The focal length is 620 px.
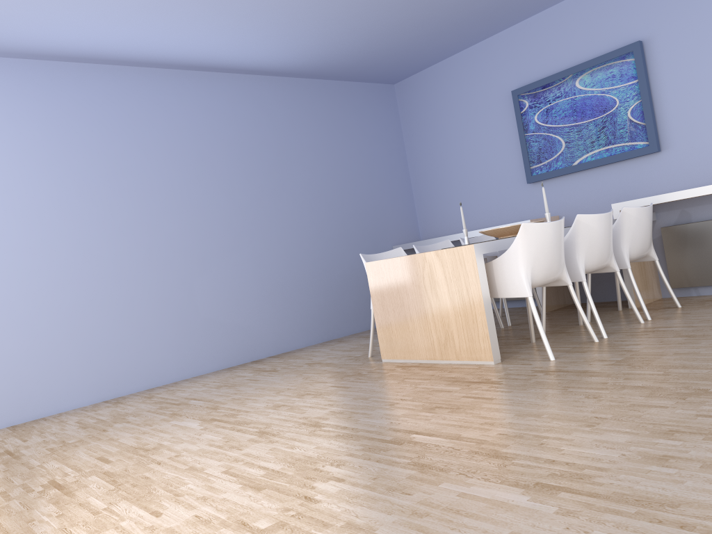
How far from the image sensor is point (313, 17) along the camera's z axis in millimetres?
4863

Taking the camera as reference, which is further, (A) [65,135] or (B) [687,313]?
(A) [65,135]

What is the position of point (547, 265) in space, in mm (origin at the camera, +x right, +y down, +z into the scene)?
(1129, -6, 3634)

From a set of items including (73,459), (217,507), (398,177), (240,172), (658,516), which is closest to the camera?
(658,516)

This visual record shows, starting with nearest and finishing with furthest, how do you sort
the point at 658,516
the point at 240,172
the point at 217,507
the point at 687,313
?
the point at 658,516, the point at 217,507, the point at 687,313, the point at 240,172

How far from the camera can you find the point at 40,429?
13.4ft

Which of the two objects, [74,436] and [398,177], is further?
[398,177]

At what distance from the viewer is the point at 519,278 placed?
3.59 m

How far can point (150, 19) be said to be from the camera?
442cm

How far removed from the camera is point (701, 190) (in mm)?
4375

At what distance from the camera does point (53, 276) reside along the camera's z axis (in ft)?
15.4

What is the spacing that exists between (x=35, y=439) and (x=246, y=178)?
115 inches

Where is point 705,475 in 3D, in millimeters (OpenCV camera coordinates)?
(948, 565, 1673)

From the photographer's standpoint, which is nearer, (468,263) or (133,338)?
(468,263)

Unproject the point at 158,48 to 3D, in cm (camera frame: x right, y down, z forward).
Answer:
(-159, -175, 495)

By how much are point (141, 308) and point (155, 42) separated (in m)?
2.12

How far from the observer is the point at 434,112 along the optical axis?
6.77m

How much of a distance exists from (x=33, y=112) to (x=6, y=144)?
0.33m

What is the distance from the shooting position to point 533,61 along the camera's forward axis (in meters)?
5.76

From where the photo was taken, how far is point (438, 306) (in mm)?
3902

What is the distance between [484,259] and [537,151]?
55.8 inches

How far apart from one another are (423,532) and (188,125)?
4658 mm

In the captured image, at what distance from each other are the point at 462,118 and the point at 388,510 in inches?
209
